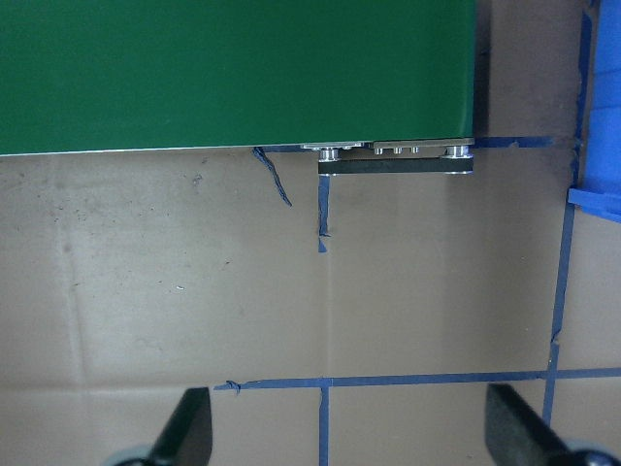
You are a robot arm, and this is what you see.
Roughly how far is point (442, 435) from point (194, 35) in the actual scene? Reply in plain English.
It's about 0.456 m.

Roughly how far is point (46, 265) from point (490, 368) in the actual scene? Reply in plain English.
It's about 0.458 m.

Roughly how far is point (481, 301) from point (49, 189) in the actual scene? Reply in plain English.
It's about 0.432 m.

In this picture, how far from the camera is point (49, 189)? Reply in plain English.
I'd say 0.420 m.

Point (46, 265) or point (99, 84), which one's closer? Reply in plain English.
Point (99, 84) is nearer the lens.

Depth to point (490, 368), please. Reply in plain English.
Somewhere near 0.471 m.

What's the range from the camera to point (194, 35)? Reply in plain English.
About 0.335 m from the camera.

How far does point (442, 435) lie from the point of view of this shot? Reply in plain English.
Its depth is about 0.485 m.

